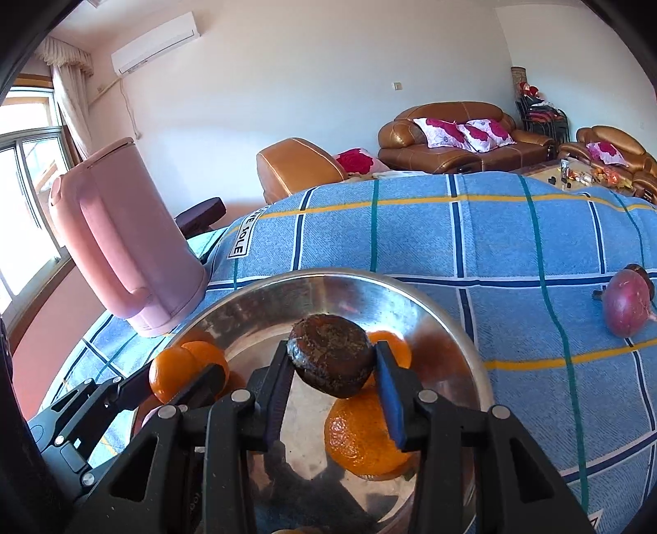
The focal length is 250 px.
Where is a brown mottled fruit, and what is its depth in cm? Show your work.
Pixel: (331, 353)
Endpoints: (290, 333), (370, 373)
Apparent size = sqrt((370 - 290)**2 + (373 - 333)**2) = 89 px
Physical size ~ 3.9 cm
Distance from the camera = focal length * physical size / apparent size = 250 * 3.9 / 89 = 11.0 cm
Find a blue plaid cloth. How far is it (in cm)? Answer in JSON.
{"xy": [514, 254], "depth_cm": 17.5}
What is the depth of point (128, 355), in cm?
23.9
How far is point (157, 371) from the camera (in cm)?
11.8
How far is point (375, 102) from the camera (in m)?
2.02
